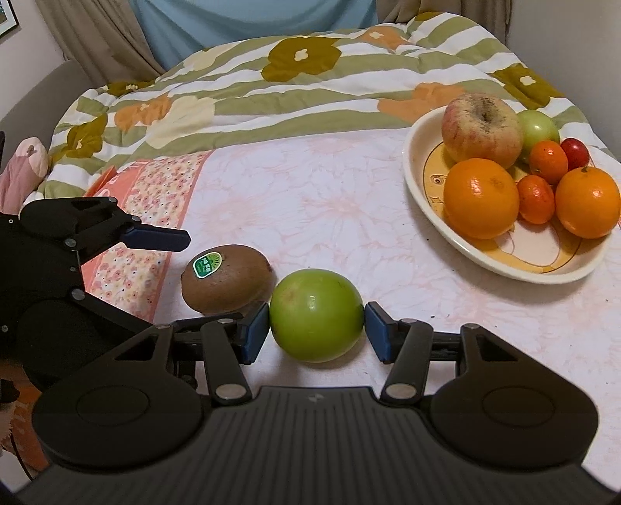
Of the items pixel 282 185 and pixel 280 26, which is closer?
pixel 282 185

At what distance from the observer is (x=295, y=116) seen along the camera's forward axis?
0.642 metres

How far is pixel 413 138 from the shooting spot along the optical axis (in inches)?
8.79

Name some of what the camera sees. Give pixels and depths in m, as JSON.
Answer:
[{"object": "green apple", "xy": [316, 315], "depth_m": 0.125}, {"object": "kiwi", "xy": [229, 280], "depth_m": 0.180}, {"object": "striped floral quilt", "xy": [310, 78], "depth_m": 0.713}, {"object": "white bowl", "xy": [504, 268], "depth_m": 0.147}]

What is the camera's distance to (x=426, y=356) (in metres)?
0.072

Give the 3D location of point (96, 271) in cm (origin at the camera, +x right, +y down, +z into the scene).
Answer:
(-24.1, 3.6, 25.4)

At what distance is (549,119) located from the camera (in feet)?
0.611

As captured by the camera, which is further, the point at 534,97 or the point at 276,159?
the point at 534,97

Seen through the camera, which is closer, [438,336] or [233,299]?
[438,336]

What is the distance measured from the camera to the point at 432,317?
17.5 cm

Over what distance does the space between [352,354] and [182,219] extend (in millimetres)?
204

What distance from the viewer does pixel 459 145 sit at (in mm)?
199

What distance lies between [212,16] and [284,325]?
152.3 cm

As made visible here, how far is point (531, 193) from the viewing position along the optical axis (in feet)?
0.569

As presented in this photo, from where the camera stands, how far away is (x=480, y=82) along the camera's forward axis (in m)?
0.576

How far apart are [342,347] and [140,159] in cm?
83.0

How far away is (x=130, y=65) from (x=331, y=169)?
58.30 inches

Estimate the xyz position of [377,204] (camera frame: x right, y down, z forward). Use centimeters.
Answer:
(5.2, -2.8, 23.3)
